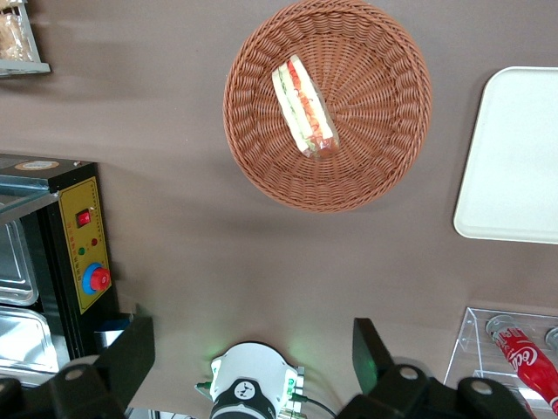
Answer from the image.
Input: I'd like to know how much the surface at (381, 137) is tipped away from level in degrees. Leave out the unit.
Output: 2
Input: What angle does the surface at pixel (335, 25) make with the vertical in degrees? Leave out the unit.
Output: 24
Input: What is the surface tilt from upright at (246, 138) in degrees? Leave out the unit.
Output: 30
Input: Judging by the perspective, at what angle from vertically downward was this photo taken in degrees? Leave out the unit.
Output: 22
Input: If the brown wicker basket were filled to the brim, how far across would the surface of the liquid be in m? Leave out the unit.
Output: 0.274
